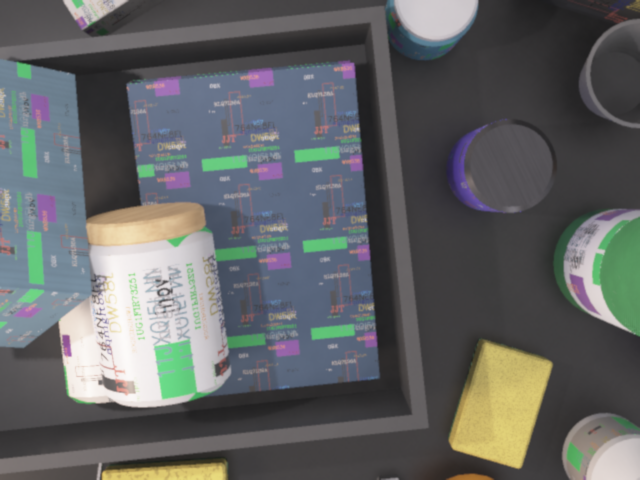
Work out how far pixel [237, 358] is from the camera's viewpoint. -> 867 mm
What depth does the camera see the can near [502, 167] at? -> 817 mm
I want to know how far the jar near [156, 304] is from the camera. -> 762 mm
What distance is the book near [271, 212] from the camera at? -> 846 mm
